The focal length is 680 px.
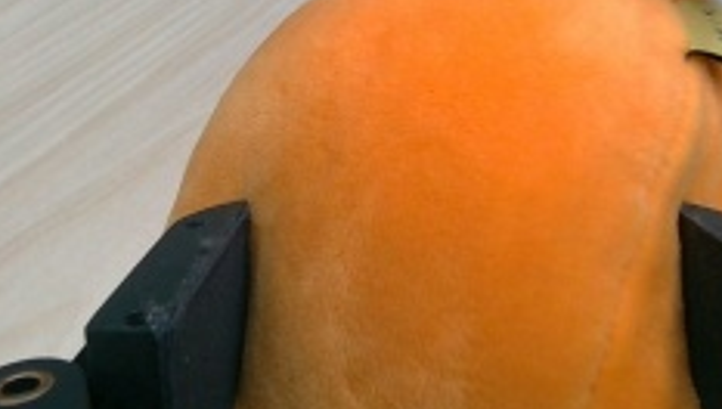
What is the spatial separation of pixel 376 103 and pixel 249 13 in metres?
0.21

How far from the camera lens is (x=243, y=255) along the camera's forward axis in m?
0.09

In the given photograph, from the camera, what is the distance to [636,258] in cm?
8.1

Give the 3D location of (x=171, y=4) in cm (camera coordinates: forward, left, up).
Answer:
(28.6, 7.9, 8.4)

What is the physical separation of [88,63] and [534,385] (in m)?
0.23

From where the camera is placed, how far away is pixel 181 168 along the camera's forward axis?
0.743ft

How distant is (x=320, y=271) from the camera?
8.6cm

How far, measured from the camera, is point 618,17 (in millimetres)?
90

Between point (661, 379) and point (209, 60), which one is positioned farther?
point (209, 60)

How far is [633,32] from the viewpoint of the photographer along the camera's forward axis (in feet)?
0.29

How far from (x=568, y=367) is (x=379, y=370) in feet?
0.07

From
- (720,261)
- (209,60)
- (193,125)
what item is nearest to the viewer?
(720,261)

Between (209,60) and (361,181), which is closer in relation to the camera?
(361,181)

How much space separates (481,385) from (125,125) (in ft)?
0.64

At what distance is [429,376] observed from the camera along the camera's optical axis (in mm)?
79

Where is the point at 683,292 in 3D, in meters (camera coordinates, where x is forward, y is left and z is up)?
(0.085, -0.042, -0.011)

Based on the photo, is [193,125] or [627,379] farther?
[193,125]

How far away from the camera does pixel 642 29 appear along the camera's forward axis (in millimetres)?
89

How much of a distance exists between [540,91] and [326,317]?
1.55 inches

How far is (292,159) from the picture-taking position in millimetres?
92

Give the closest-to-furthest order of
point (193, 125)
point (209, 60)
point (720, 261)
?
1. point (720, 261)
2. point (193, 125)
3. point (209, 60)

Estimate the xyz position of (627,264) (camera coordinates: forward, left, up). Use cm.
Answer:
(8.0, -3.2, -0.7)

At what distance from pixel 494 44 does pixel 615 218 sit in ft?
0.09
